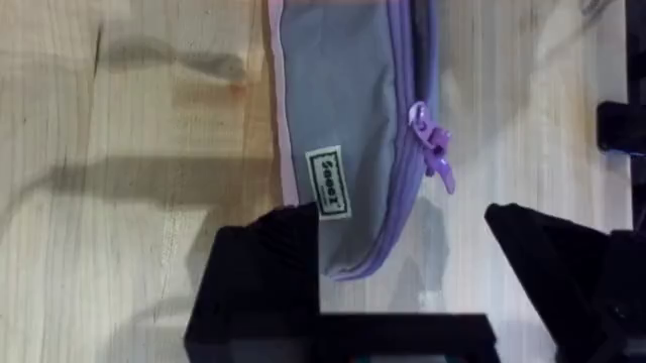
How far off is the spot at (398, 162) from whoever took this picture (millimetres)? 173 millimetres.
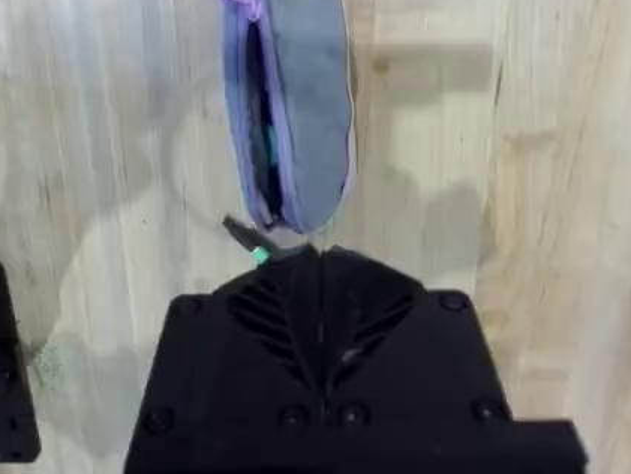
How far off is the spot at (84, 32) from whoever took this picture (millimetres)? 376 millimetres.
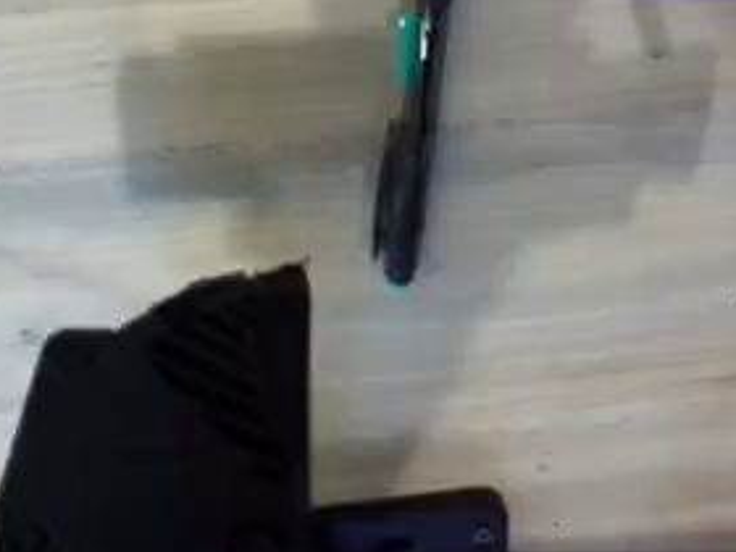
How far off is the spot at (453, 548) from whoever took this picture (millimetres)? 377 millimetres.
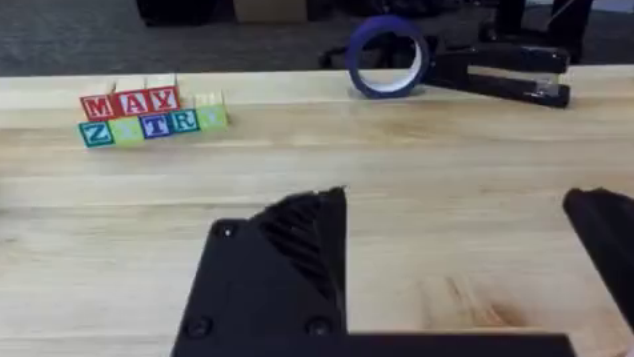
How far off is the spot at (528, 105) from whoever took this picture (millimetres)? 561 millimetres.
